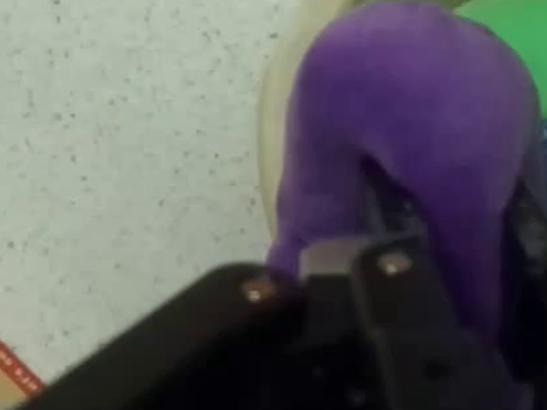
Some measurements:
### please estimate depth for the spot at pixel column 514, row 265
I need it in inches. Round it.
6 inches

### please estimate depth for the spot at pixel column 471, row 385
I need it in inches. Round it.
4 inches

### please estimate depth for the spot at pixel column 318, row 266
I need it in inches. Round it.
6 inches

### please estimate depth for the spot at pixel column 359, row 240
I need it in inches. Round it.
6 inches

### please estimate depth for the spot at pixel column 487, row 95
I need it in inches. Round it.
6 inches

